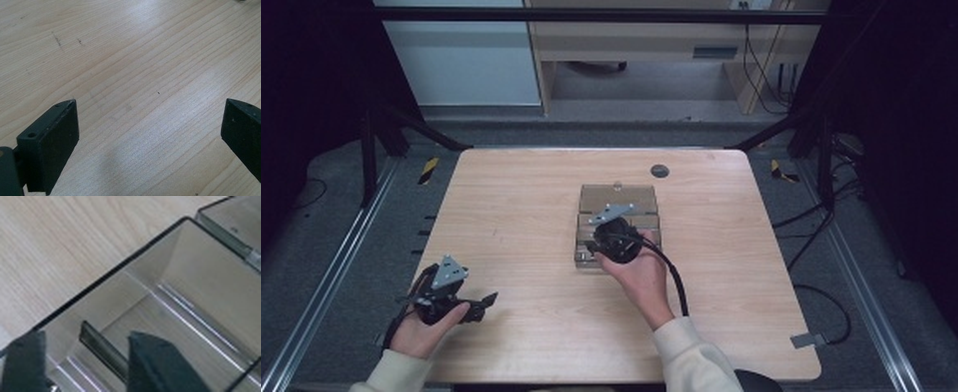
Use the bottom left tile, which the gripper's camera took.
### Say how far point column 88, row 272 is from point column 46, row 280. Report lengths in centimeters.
~2.2 centimeters

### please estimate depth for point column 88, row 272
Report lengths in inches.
Its depth is about 8.9 inches.

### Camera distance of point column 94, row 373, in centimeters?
19.0 centimeters from the camera.

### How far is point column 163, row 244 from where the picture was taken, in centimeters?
Around 19.0 centimeters.

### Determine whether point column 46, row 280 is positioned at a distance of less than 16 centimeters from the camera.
no

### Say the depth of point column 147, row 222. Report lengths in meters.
Looks like 0.253 meters.

